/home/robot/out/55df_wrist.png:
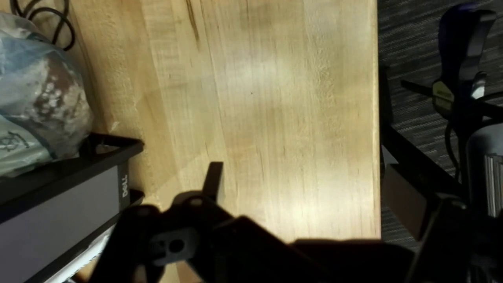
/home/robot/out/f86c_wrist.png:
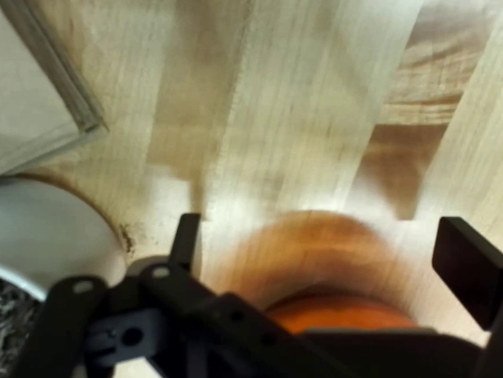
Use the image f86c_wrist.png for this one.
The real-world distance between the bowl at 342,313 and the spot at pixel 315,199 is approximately 4.8cm.
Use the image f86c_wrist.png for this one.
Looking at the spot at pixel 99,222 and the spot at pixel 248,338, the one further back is the spot at pixel 99,222.
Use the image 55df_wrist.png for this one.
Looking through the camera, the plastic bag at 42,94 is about 21.0cm away.
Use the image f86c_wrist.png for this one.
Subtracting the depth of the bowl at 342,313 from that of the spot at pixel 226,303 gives -8.1cm.
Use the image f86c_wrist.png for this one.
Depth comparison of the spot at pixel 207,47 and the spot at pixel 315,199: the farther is the spot at pixel 315,199.
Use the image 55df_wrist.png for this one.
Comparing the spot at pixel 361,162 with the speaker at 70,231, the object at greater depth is the spot at pixel 361,162.
